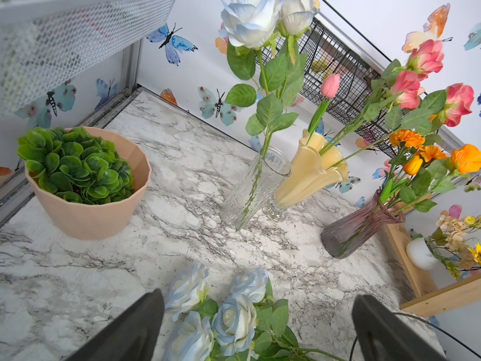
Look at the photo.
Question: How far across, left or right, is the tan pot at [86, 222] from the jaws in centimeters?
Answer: 23.3 centimetres to the left

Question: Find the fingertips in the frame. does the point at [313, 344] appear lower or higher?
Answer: lower

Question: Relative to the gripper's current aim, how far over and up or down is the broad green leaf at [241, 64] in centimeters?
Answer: 2.2 centimetres to the left / 10.1 centimetres up

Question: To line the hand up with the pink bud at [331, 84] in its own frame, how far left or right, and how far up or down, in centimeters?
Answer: 15.5 centimetres to the right / 7.2 centimetres up

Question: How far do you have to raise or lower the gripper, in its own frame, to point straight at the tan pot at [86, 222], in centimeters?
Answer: 7.9 centimetres down

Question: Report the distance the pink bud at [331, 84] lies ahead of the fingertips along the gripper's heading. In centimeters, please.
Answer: 41.2 centimetres

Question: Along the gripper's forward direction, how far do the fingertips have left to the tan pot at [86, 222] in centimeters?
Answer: 16.7 centimetres

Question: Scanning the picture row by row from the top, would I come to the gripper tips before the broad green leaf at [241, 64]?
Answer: no

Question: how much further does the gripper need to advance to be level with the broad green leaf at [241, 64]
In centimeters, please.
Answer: 25.7 centimetres

